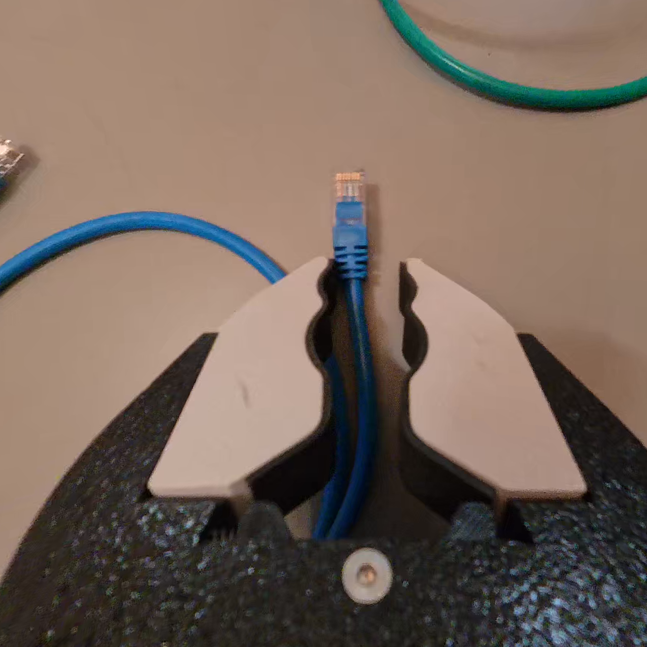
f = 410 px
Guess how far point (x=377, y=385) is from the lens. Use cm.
14.1 cm.
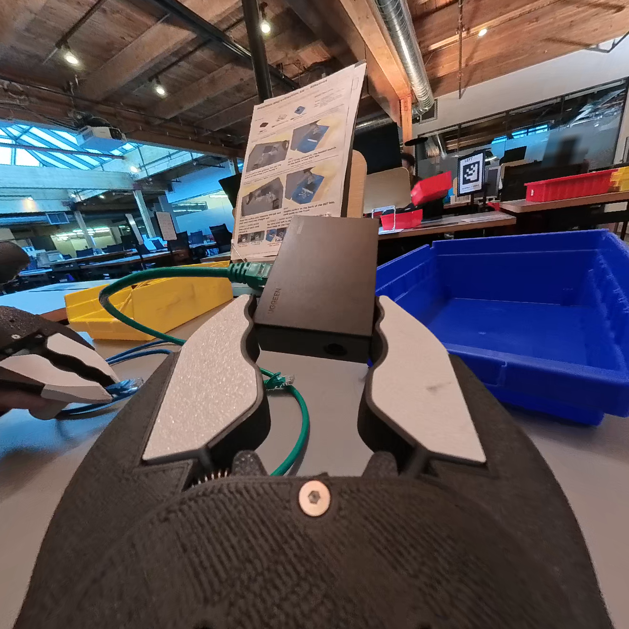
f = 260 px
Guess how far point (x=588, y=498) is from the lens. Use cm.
14.9 cm.
